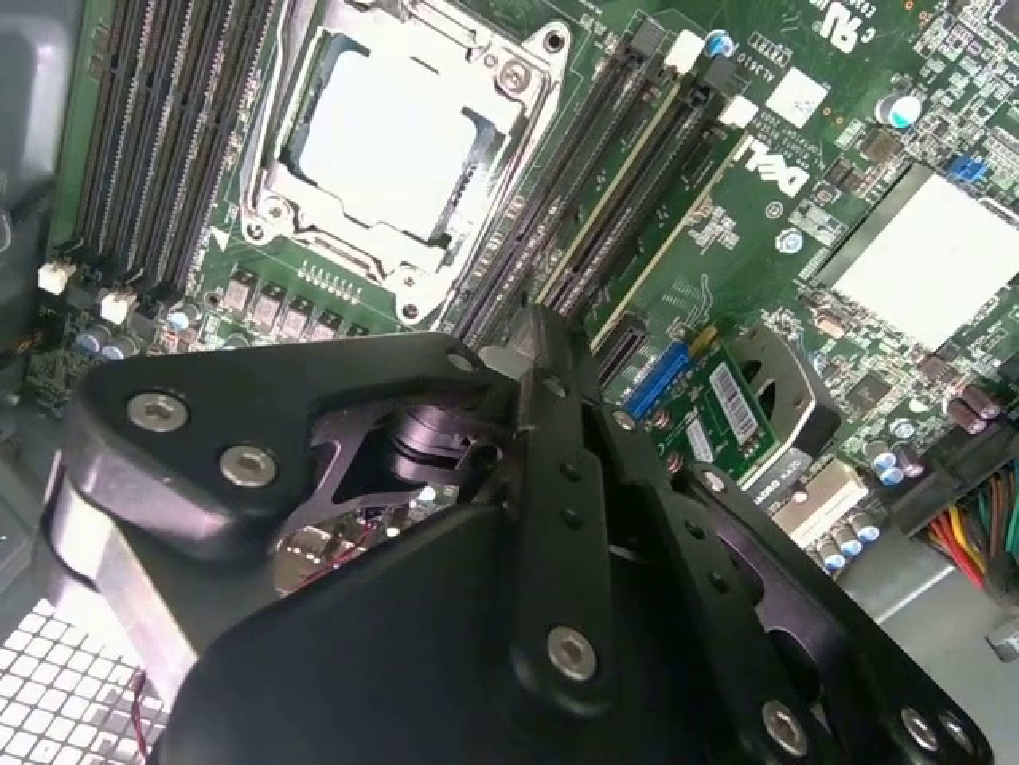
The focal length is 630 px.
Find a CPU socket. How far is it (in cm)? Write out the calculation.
Location: (398, 131)
Opposite edges: (260, 111), (513, 182)
Size in the image = sqrt((513 - 260)**2 + (182 - 111)**2) = 263 px
Physical size ~ 7.7 cm
Depth = focal length * physical size / size in the image = 630 * 7.7 / 263 = 18.4 cm
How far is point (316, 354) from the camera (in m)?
0.098
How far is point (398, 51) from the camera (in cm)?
16.9
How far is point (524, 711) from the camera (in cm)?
6.0
